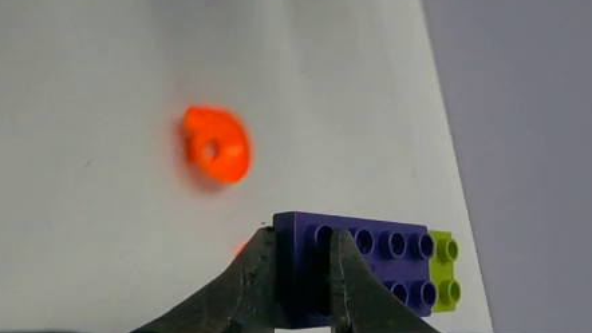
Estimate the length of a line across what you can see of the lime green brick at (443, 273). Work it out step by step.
True size ≈ 3.0 cm
Opposite edges: (441, 232), (446, 311)
Size in the image = √((446 - 441)² + (311 - 232)²) = 79 px
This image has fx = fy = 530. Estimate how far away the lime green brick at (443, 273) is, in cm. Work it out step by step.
Distance from the camera = focal length · true size / size in the image = 530 · 3.0 / 79 = 20.1 cm
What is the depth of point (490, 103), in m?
0.685
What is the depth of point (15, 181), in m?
0.235
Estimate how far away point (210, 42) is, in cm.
35.4
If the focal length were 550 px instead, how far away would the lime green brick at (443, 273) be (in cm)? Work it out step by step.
Distance from the camera = focal length · true size / size in the image = 550 · 3.0 / 79 = 20.9 cm
